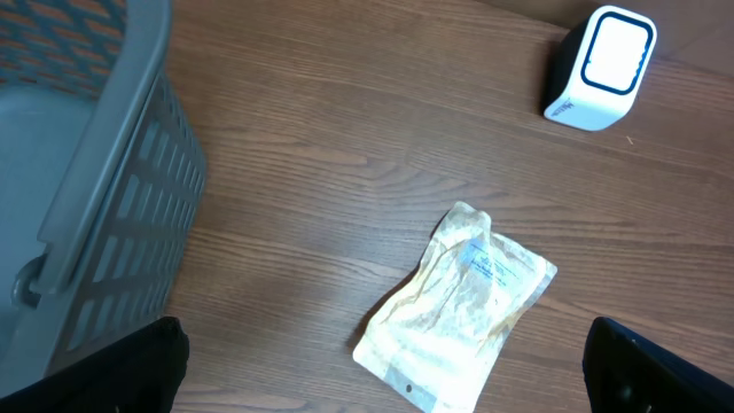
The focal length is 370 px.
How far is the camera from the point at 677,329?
485 mm

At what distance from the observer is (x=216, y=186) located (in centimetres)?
42.6

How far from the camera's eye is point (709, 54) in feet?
1.700

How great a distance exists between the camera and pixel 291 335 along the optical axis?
1.364ft

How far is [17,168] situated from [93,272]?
286mm

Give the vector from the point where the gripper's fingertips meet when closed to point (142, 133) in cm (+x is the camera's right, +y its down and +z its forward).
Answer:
(-13.0, -7.7, 11.9)

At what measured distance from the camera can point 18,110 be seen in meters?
0.385

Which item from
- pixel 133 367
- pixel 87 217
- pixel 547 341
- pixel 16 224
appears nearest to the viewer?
pixel 133 367

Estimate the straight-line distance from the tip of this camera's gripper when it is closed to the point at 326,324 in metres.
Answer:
0.345

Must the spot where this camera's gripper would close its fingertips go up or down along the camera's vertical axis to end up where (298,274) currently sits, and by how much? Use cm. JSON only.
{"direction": "down", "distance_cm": 4.3}

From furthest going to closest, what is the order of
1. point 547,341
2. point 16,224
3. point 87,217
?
1. point 547,341
2. point 16,224
3. point 87,217

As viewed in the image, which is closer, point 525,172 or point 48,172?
point 48,172

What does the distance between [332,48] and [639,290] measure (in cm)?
50.8

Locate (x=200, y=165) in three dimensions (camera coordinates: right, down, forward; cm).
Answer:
(-16.7, -4.2, 36.7)

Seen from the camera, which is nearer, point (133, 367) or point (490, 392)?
point (133, 367)

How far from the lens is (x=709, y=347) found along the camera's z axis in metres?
0.488

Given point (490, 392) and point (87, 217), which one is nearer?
point (87, 217)

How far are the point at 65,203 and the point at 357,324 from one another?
12.79 inches

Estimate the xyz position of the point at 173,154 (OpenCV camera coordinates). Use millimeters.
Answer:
(-149, -41, 283)

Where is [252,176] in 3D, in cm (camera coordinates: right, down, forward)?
(-13.5, -3.7, 43.3)

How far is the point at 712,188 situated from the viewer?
52.3 cm

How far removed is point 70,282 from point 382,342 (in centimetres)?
30.2

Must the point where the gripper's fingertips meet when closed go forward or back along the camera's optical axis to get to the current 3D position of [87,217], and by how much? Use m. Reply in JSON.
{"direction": "forward", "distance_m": 0.062}

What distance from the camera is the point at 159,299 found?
0.351 metres

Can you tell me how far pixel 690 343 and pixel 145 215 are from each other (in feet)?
2.121

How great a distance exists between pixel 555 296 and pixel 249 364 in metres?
0.376

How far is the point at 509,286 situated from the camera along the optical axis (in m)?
0.424
